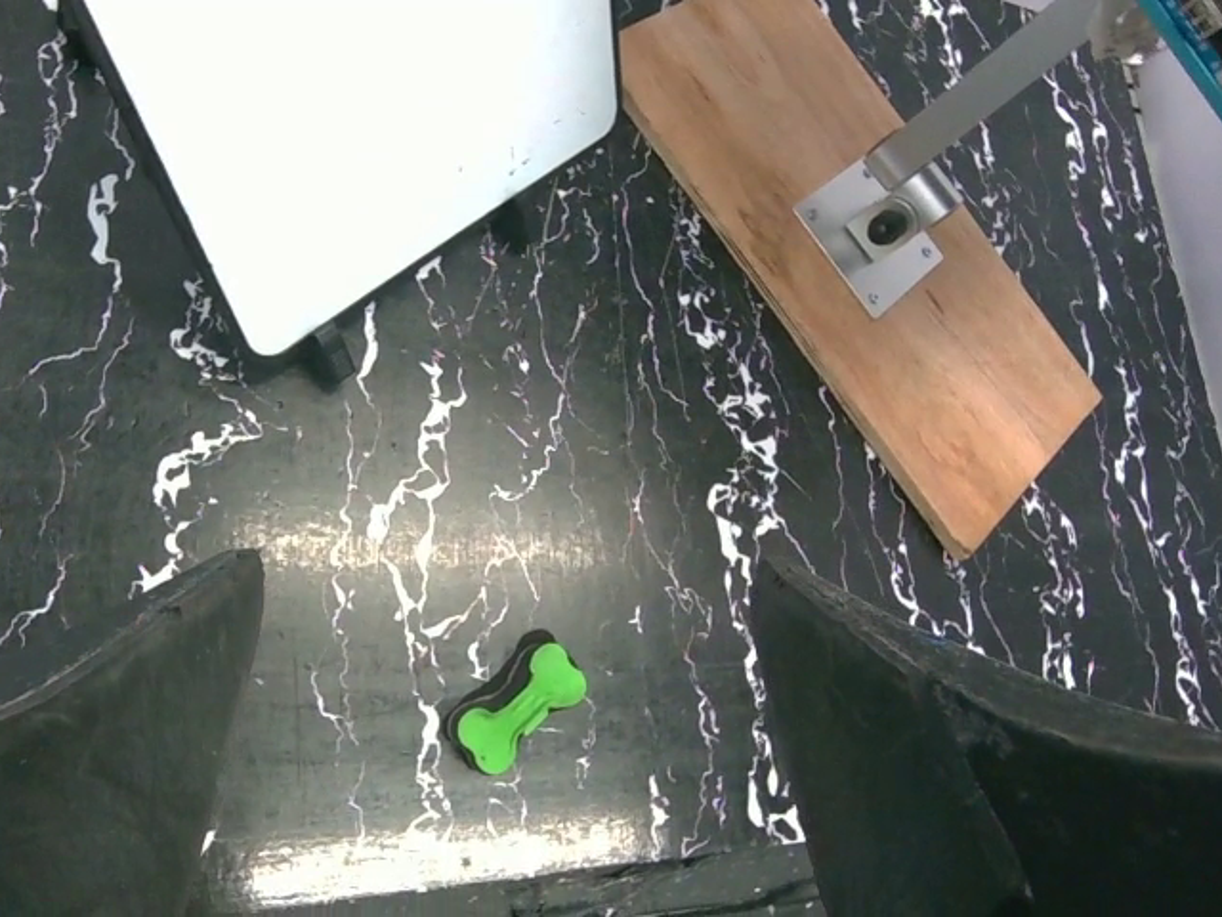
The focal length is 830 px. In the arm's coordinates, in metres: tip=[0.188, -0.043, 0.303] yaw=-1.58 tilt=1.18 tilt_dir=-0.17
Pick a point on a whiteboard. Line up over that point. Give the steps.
Whiteboard: pixel (358, 119)
Spot straight below the gripper: (292, 645)
Offset right in the picture ≈ 0.003 m
Offset up in the picture ≈ 0.250 m
Picture right, in the arm's axes = (cos(yaw), sin(yaw)) = (cos(-1.58), sin(-1.58)) = (-0.009, -1.000)
Picture up, in the arm's axes = (-sin(yaw), cos(yaw)) = (1.000, -0.009)
Move = offset right * picture right + offset up * picture up = 0.003 * (-0.009, -1.000) + 0.250 * (1.000, -0.009) = (0.250, -0.005) m
New position = tip + move = (0.188, -0.043) + (0.250, -0.005) = (0.438, -0.048) m
Distance to move = sqrt(0.250^2 + (-0.005)^2) = 0.250 m
Lined up already (within 0.02 m)? 0.250 >= 0.02, so no
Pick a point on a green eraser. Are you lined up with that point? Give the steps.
Green eraser: pixel (537, 686)
Spot straight below the gripper: (292, 645)
Offset right in the picture ≈ 0.122 m
Offset up in the picture ≈ -0.019 m
Picture right, in the arm's axes = (cos(yaw), sin(yaw)) = (cos(-1.58), sin(-1.58)) = (-0.009, -1.000)
Picture up, in the arm's axes = (-sin(yaw), cos(yaw)) = (1.000, -0.009)
Move = offset right * picture right + offset up * picture up = 0.122 * (-0.009, -1.000) + (-0.019) * (1.000, -0.009) = (-0.020, -0.122) m
New position = tip + move = (0.188, -0.043) + (-0.020, -0.122) = (0.168, -0.165) m
Distance to move = sqrt((-0.020)^2 + (-0.122)^2) = 0.124 m
Lined up (within 0.02 m)? 0.124 >= 0.02, so no
